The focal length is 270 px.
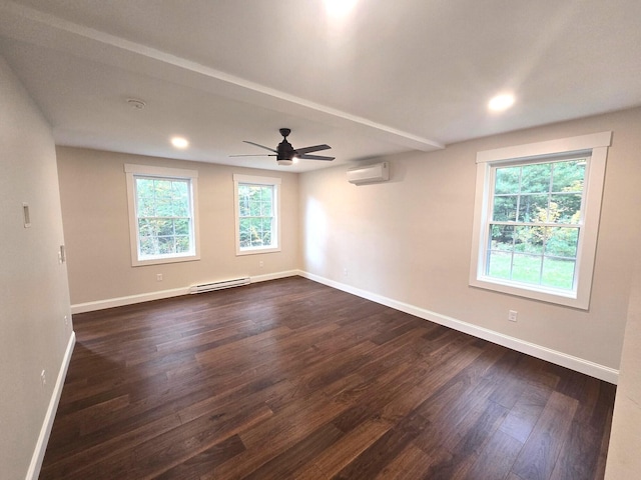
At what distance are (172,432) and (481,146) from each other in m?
4.01

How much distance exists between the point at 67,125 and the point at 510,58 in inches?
155

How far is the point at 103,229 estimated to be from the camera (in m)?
4.07

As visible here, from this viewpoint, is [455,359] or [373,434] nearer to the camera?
[373,434]

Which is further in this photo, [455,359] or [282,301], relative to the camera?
[282,301]

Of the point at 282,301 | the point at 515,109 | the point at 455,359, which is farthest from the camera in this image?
the point at 282,301

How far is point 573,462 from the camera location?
5.52ft

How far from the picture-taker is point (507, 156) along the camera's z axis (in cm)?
296

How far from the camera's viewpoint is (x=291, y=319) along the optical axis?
12.5 ft

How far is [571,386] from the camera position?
2395 millimetres

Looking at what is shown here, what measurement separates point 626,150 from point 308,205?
181 inches

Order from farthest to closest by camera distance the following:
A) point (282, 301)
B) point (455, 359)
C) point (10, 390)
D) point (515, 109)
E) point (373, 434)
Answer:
point (282, 301), point (455, 359), point (515, 109), point (373, 434), point (10, 390)

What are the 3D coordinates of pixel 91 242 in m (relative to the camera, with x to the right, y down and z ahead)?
(-3.38, 0.04, 3.99)

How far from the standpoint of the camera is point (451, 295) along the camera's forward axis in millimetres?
3566

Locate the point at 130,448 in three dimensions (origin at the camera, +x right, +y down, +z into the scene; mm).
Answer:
(-1226, 1349, 1747)

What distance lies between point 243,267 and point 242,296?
35.1 inches

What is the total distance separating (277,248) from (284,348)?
3.20 meters

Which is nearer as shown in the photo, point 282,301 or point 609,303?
point 609,303

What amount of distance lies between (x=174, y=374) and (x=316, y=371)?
1329mm

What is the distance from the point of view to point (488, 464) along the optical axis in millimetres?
1669

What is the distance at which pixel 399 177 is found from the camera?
4074mm

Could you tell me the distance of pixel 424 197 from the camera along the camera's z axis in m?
3.78

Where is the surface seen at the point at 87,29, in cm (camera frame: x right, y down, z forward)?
(-115, -104, 134)
